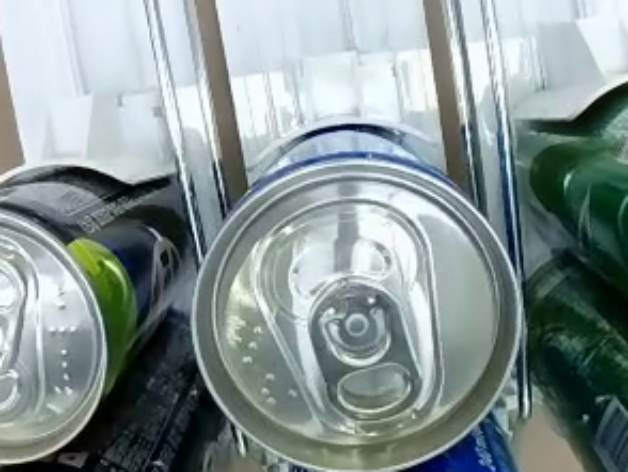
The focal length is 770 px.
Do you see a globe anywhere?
nope
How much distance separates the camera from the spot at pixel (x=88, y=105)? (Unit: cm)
about 22.7cm
